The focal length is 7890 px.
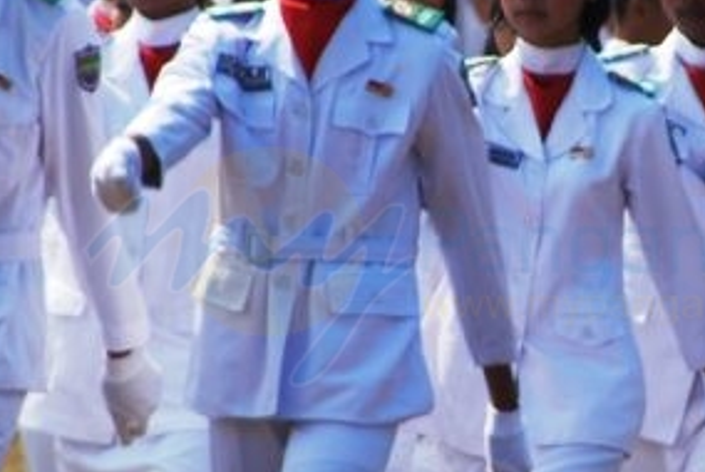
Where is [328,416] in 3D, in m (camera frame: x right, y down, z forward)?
(-0.05, 0.38, 16.46)

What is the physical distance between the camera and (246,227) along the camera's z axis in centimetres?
1662

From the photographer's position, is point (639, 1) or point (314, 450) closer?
point (314, 450)

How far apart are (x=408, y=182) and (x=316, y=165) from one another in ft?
1.29

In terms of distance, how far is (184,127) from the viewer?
15.9 metres

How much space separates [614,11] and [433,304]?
3406mm

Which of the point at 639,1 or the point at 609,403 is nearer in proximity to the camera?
the point at 609,403

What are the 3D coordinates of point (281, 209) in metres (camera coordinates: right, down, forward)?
(-0.15, -0.05, 16.54)

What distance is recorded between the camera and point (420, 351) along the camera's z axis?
1678 cm

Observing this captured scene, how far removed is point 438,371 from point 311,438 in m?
4.05

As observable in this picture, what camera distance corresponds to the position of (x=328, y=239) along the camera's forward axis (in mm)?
16520

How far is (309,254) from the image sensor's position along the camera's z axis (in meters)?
16.5

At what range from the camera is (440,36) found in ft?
55.7

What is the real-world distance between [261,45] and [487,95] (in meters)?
3.19

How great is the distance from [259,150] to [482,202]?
761 millimetres

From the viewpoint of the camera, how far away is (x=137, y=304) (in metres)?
18.4

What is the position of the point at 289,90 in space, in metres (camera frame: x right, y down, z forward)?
(-0.13, -0.30, 16.57)

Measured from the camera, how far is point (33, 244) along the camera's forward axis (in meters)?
18.1

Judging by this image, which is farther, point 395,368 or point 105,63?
point 105,63

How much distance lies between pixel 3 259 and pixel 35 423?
116 inches

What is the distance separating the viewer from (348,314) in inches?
650
